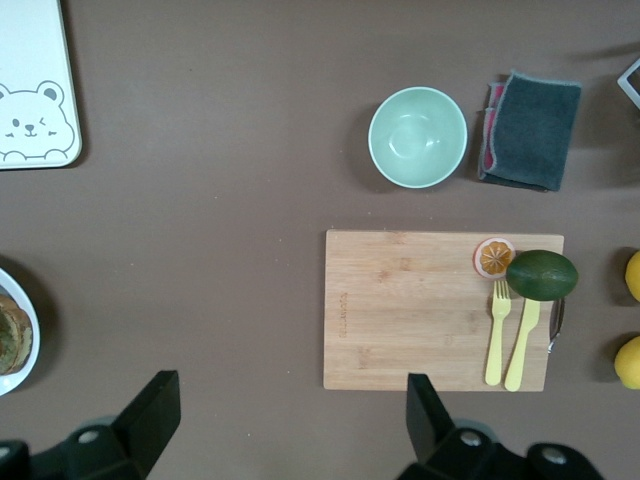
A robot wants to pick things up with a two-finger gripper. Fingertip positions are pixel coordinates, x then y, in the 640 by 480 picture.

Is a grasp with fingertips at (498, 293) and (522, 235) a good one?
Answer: No

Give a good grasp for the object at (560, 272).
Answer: [[538, 241], [539, 304]]

